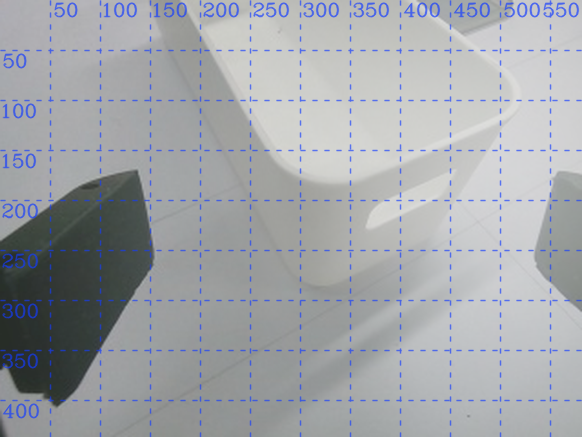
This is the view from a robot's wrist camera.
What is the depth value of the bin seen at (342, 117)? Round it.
26 cm.

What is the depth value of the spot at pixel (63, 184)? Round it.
24 cm.

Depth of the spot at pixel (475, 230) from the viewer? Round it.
21 cm.

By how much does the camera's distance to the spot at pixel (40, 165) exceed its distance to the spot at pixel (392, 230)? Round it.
8 cm.

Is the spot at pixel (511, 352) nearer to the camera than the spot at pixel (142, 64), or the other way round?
The spot at pixel (511, 352).

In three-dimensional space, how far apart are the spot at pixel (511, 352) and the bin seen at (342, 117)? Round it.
17 cm.

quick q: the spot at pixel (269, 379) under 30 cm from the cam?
Yes.

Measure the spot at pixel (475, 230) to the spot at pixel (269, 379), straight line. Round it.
13 cm.

